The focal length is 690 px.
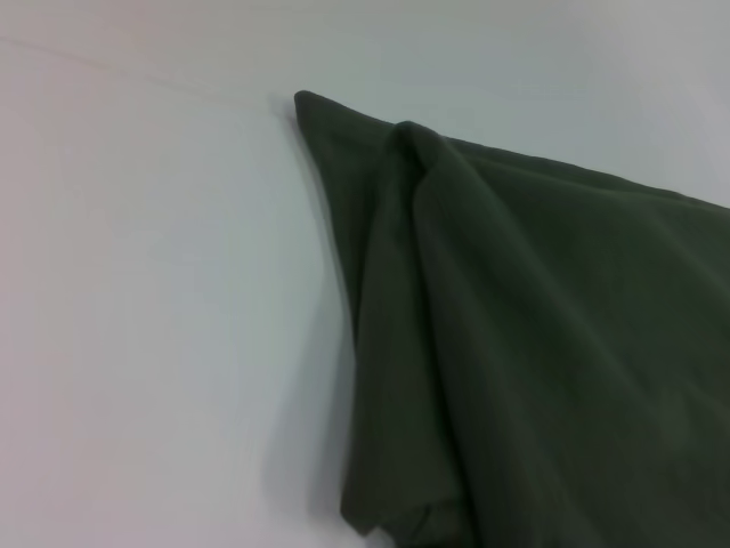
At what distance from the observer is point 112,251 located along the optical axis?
0.717ft

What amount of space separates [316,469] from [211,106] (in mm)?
159

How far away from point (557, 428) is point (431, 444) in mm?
54

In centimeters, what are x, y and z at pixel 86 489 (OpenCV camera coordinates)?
(-6.6, 5.2, 17.1)

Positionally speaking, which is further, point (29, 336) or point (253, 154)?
point (253, 154)

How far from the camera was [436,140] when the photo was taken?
0.32 m

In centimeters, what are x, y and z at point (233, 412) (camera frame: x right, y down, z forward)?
(-3.6, 3.9, 20.0)

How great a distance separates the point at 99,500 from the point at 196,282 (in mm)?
76

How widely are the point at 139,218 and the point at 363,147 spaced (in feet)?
0.37

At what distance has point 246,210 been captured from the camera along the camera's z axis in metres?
0.26

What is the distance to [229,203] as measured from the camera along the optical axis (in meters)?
0.25

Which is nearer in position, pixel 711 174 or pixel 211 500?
pixel 211 500

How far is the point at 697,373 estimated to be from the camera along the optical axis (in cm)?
30.6

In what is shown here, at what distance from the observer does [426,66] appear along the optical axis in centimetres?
38.3

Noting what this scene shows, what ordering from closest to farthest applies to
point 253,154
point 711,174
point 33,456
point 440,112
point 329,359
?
point 33,456, point 329,359, point 253,154, point 440,112, point 711,174

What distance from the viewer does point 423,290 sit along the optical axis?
10.47 inches

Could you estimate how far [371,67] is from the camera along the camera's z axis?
35.9 cm
